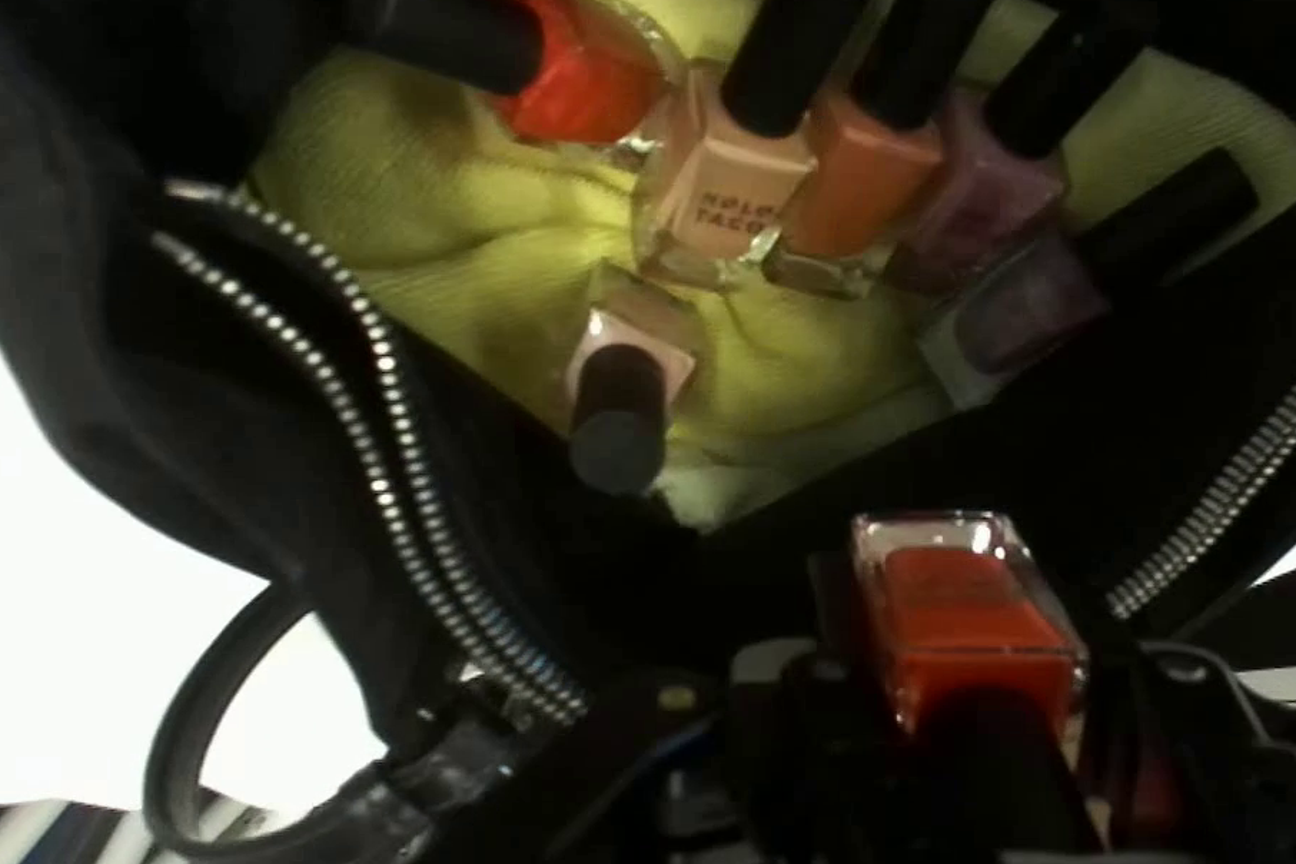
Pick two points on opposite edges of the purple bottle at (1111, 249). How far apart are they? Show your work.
True size ≈ 7.9 cm
Opposite edges: (930, 366), (1239, 169)
Size in the image = √((1239 - 930)² + (366 - 169)²) = 366 px
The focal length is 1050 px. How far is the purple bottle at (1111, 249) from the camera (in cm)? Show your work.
Distance = focal length · true size / size in the image = 1050 · 7.9 / 366 = 22.7 cm
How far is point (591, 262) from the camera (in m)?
0.236
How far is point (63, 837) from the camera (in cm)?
81.5
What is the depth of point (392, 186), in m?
0.229
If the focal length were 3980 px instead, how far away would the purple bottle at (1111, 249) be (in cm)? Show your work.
Distance = focal length · true size / size in the image = 3980 · 7.9 / 366 = 85.9 cm
